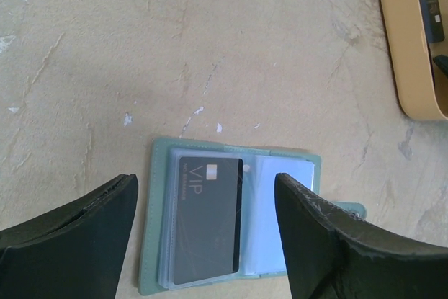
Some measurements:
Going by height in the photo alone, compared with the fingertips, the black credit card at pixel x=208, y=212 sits lower.
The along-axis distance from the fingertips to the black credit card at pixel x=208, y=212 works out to 0.9 inches.
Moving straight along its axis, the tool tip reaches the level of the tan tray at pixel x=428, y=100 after 6.7 inches.
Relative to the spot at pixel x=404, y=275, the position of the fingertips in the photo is higher.
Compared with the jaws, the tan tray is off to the right.
